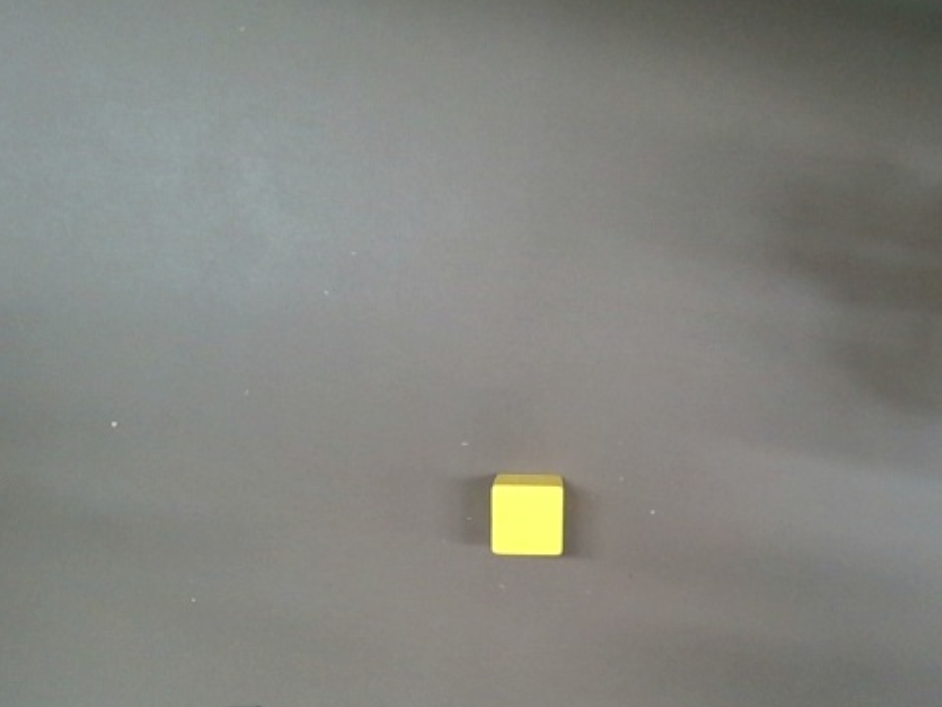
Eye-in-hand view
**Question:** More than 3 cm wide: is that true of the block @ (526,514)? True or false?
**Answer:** true

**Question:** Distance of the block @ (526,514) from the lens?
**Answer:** approximately 20.6 in

